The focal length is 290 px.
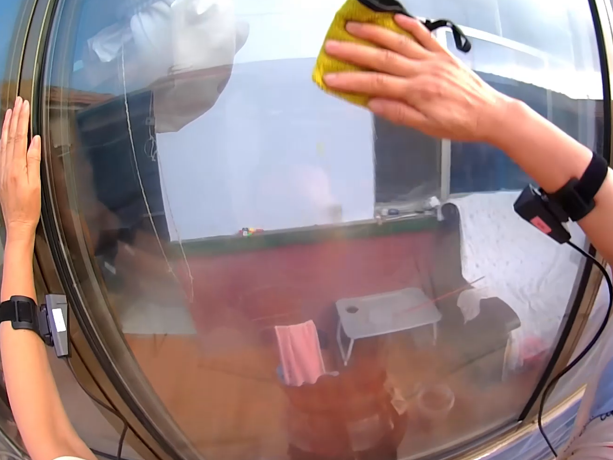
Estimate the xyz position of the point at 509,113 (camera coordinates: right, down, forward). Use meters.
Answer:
(0.169, -0.101, 0.183)

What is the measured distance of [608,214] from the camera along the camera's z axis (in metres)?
0.14

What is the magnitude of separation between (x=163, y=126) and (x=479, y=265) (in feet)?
5.62

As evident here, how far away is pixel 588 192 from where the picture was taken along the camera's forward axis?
0.486 ft

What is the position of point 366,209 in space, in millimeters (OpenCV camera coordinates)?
(334, -114, 1593)

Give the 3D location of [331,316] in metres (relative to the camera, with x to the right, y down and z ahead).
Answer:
(0.137, 0.501, 1.620)

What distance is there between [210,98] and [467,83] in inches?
15.73

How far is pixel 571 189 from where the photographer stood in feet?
0.53

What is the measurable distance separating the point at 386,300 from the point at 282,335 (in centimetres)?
67.7

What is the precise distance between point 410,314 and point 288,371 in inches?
31.08

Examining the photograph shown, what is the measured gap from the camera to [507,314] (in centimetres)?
109.4

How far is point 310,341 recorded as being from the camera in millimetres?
1242

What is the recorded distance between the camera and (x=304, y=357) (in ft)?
4.04

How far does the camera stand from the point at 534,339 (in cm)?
115.1

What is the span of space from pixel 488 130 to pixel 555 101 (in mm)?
2514

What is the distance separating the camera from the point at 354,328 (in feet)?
5.29

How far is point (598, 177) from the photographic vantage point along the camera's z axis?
0.14m

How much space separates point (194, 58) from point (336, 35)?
0.22 m
